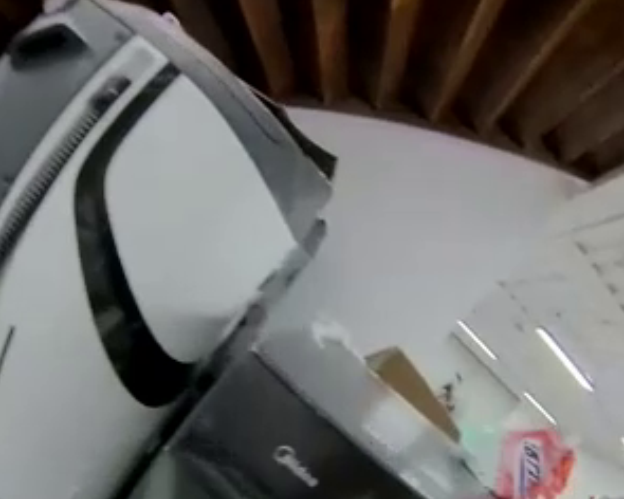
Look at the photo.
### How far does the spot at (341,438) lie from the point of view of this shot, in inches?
9.3in.

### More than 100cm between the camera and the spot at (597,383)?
Yes.

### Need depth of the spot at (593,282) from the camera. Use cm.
206.1cm.

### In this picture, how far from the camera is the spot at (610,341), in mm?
2222mm.

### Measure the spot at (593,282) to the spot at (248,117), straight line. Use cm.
291.0cm.

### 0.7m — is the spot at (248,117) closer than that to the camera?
Yes.

